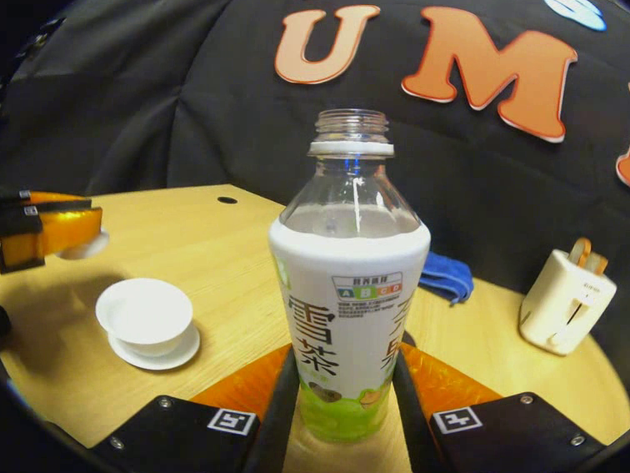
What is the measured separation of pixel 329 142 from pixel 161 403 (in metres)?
0.13

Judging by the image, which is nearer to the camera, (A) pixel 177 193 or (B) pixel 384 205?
(B) pixel 384 205

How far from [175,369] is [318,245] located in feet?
0.75

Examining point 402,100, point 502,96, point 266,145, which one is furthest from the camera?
point 266,145

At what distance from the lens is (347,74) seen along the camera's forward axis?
1.557ft

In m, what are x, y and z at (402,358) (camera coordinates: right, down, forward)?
(0.044, 0.073, 0.122)

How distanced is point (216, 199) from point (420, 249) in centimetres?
66.9

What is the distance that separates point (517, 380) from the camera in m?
0.22

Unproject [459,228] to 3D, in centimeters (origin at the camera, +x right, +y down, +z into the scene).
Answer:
(28.1, -1.6, 46.7)

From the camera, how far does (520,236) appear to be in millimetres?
399

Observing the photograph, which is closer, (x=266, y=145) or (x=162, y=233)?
(x=162, y=233)

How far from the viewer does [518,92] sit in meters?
0.30

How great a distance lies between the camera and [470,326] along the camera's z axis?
0.33 m

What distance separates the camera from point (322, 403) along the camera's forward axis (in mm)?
120

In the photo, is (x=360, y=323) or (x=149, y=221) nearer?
(x=360, y=323)

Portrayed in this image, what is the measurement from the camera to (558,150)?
0.976ft

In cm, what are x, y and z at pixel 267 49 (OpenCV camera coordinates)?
(-14.1, -55.2, 53.2)

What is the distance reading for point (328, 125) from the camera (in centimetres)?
8.6

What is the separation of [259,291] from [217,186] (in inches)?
22.02

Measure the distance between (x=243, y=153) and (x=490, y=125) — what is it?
24.42 inches

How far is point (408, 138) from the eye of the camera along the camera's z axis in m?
0.46

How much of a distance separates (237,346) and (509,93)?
59.5 centimetres

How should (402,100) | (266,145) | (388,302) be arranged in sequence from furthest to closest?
(266,145)
(402,100)
(388,302)
